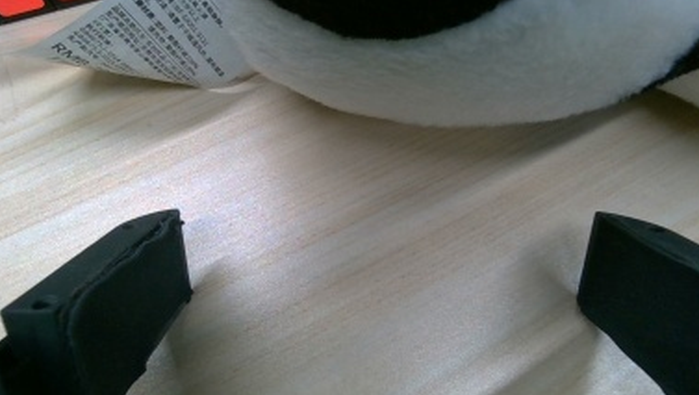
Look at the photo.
Identify whichever of the point at (204, 21) and the point at (108, 95) lies farther from the camera. Return JSON.
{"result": "point at (108, 95)"}
Identify whichever of the point at (249, 197) and the point at (610, 325) lies farther from the camera. Return JSON.
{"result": "point at (249, 197)"}
Camera distance of the point at (573, 236), in inches? Return JSON.
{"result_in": 4}
Is the point at (227, 368) out past 8 inches from the camera? Return JSON.
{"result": false}
